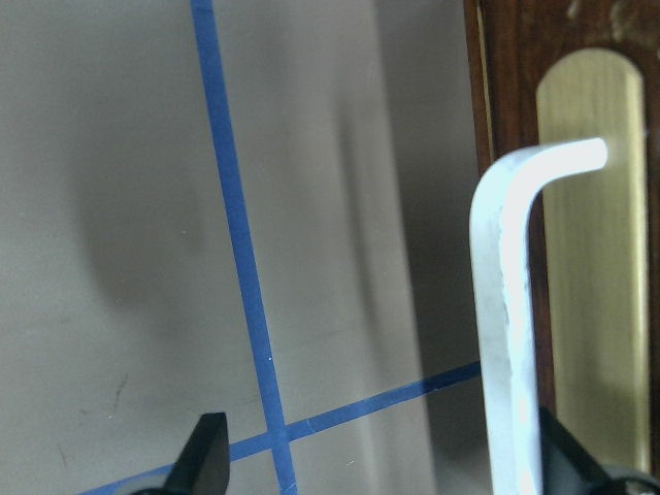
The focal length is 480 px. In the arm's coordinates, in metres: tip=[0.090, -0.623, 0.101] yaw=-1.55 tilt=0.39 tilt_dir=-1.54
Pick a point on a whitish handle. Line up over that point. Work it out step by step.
Whitish handle: at (505, 309)
Where the gripper would land: (284, 339)
Gap right in the picture: about 0.022 m
Gap up in the picture: about 0.045 m
Picture right, in the arm's axes = (cos(yaw), sin(yaw)) = (cos(-1.55), sin(-1.55)) = (0.021, -1.000)
Picture up, in the arm's axes = (-sin(yaw), cos(yaw)) = (1.000, 0.021)
Move = gap right * picture right + gap up * picture up = 0.022 * (0.021, -1.000) + 0.045 * (1.000, 0.021) = (0.045, -0.021) m
Goal = tip + move = (0.090, -0.623) + (0.045, -0.021) = (0.135, -0.644) m
Distance to move = sqrt(0.045^2 + (-0.021)^2) = 0.050 m
Lined up to begin with (within 0.02 m)? 0.050 >= 0.02, so no
